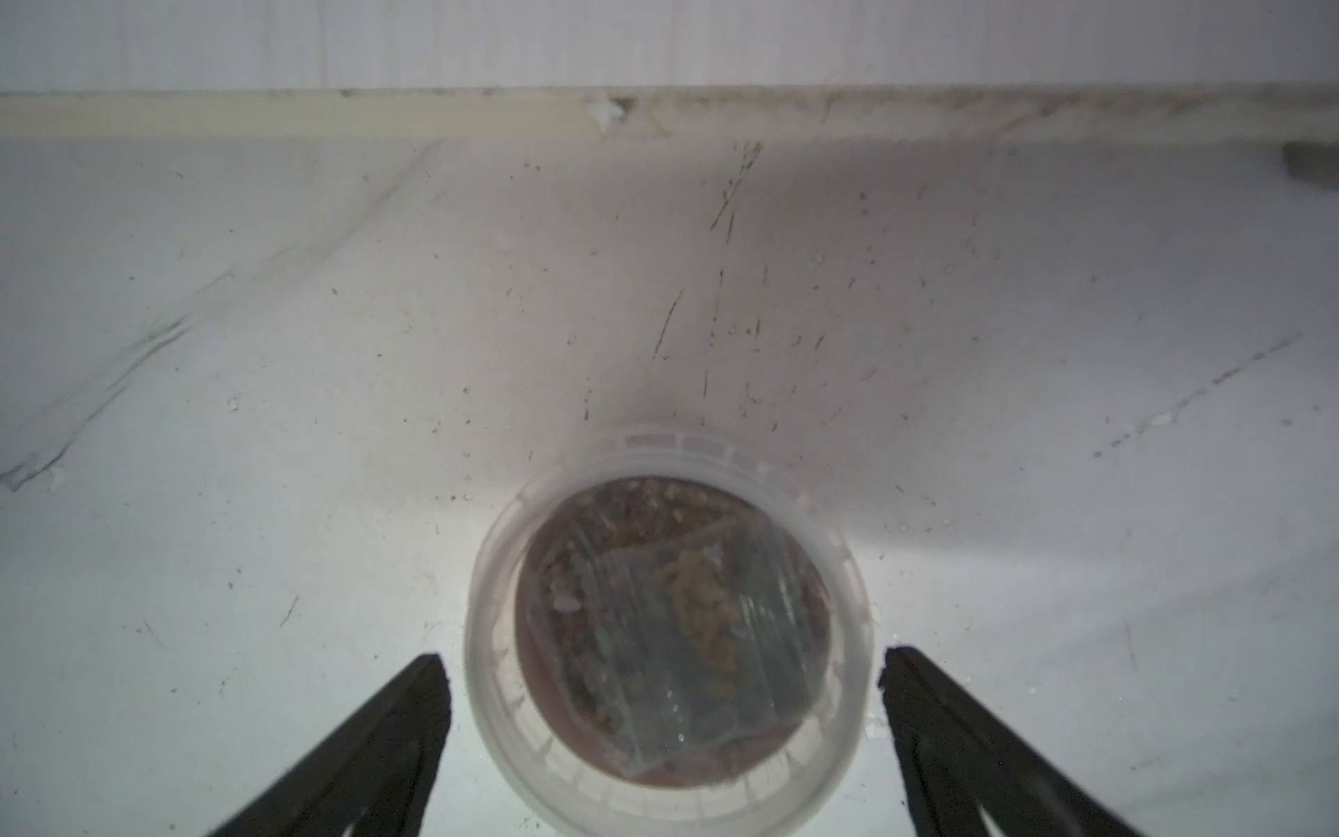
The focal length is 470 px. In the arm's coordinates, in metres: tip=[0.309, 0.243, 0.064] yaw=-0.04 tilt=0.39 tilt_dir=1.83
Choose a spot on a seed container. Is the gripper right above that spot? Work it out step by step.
Seed container: pixel (667, 631)
Spot straight below the gripper: (665, 676)
Gap right in the image ≈ 0.001 m
Gap up in the image ≈ 0.015 m
Image right, in the arm's axes = (cos(yaw), sin(yaw)) = (cos(-0.04), sin(-0.04)) = (0.999, -0.040)
Image up, in the arm's axes = (-sin(yaw), cos(yaw)) = (0.040, 0.999)
Move = gap right * image right + gap up * image up = 0.001 * (0.999, -0.040) + 0.015 * (0.040, 0.999) = (0.002, 0.015) m
Goal = tip + move = (0.309, 0.243) + (0.002, 0.015) = (0.311, 0.258) m
Length of the move = sqrt(0.002^2 + 0.015^2) = 0.015 m
Lined up (within 0.02 m)? 0.015 < 0.02, so yes
